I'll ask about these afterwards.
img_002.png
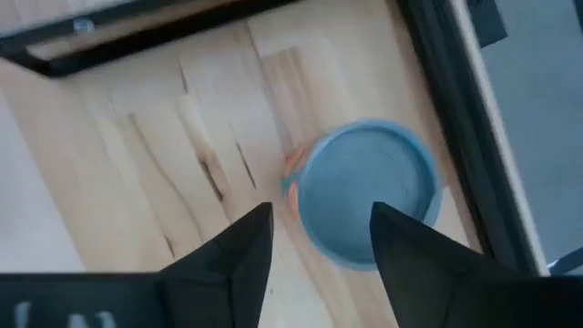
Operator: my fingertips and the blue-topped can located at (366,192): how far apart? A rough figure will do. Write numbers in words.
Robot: four centimetres
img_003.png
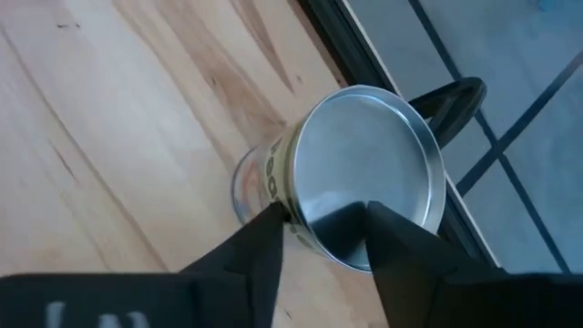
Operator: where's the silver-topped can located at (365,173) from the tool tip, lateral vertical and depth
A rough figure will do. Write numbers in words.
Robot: right two centimetres, up one centimetre, forward one centimetre
